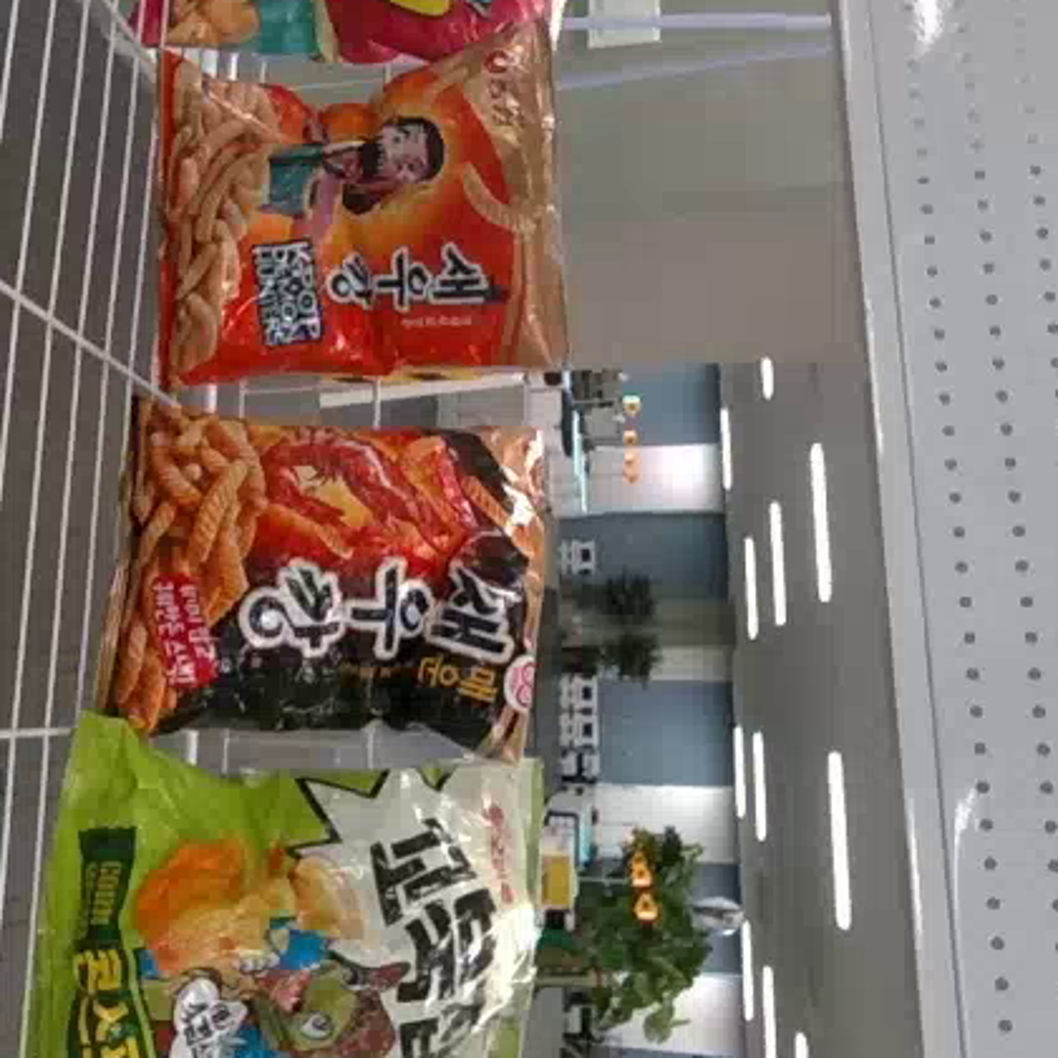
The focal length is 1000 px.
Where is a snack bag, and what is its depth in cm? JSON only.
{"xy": [351, 238], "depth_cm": 49.9}
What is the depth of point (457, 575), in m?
0.454
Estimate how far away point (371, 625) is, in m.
0.448
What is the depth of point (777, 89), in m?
1.559
